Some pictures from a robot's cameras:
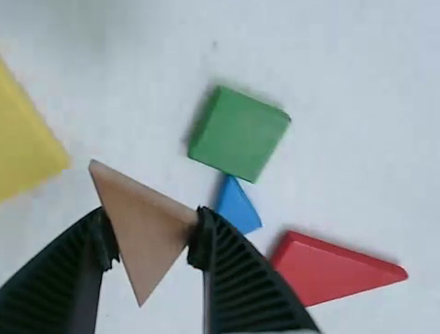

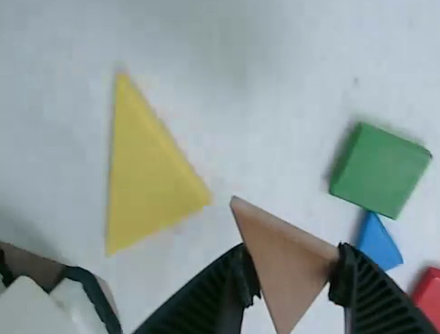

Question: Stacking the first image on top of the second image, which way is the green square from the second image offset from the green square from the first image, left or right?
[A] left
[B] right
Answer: [B] right

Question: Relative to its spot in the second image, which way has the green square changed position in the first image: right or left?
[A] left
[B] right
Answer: [A] left

